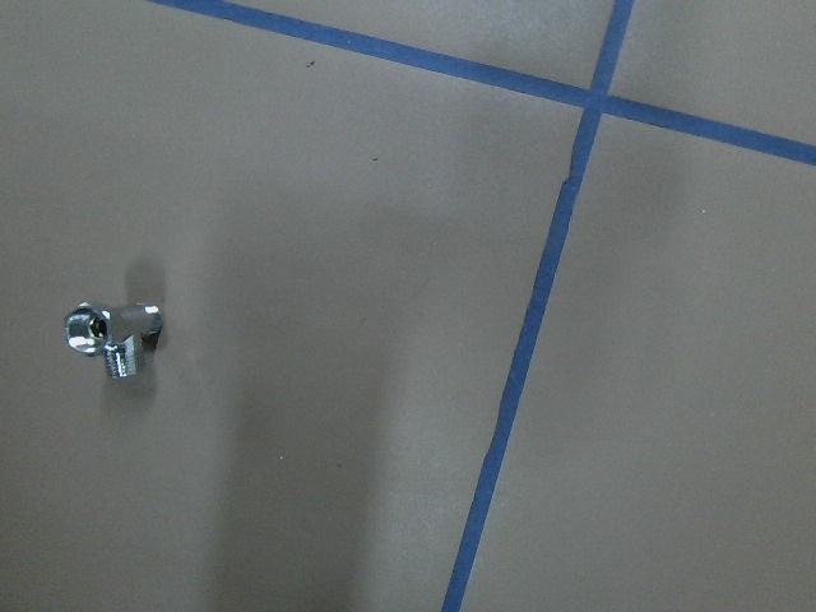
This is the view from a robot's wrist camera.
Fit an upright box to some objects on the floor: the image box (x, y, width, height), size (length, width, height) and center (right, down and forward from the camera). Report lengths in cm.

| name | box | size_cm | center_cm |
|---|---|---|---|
| chrome metal pipe fitting | [65, 302, 98, 77] | [4.0, 2.4, 5.5] | [-15.5, 1.8, 31.9] |

